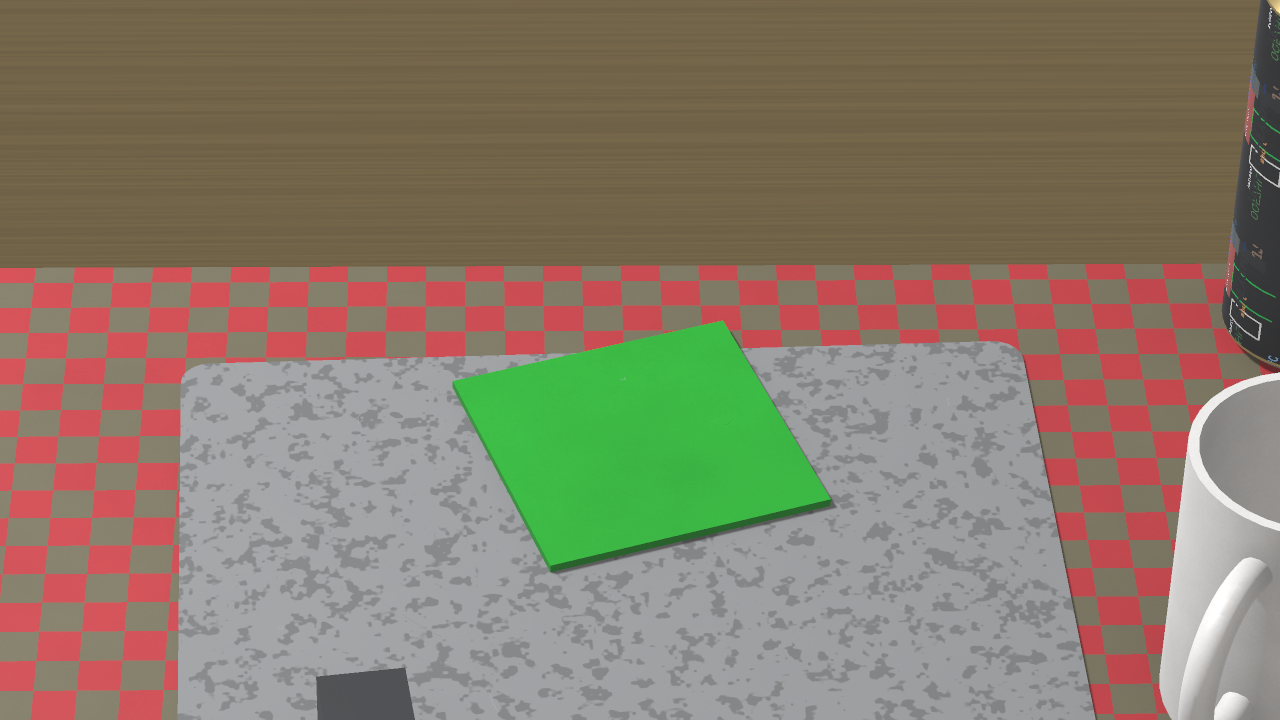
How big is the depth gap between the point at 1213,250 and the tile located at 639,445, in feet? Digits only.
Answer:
1.8
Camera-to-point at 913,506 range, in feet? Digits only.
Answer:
4.7
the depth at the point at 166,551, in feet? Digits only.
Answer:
4.6
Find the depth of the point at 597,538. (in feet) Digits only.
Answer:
4.6
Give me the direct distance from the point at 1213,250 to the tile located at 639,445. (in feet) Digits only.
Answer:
1.9
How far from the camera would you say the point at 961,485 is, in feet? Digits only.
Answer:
4.7
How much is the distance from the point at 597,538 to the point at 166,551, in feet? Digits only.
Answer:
0.4
